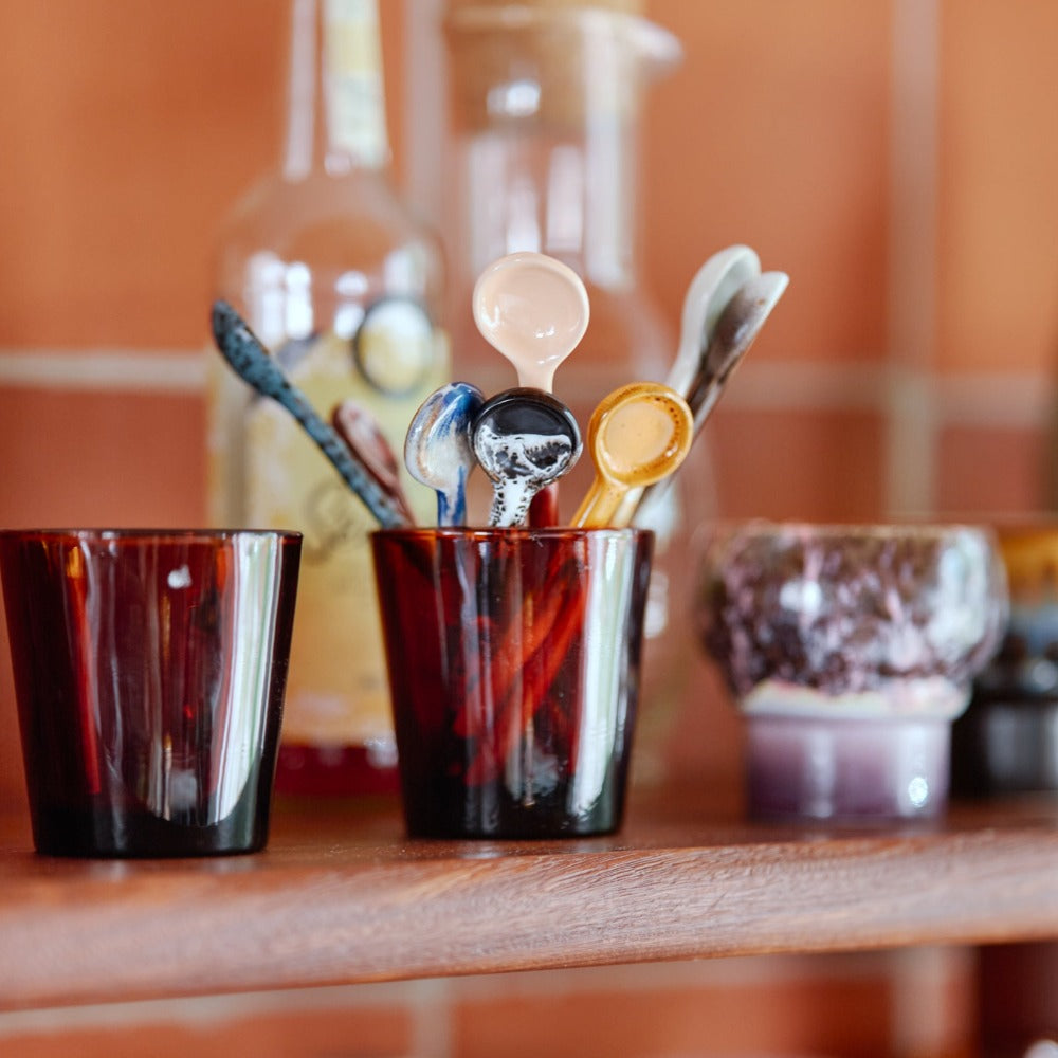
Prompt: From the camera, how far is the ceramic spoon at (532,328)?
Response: Around 593 mm.

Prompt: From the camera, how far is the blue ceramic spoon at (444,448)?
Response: Around 584 mm.

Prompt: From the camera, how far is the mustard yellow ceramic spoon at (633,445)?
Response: Around 599 mm.

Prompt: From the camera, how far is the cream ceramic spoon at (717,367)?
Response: Around 628 mm.

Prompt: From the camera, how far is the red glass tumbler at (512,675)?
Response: Around 593 mm.

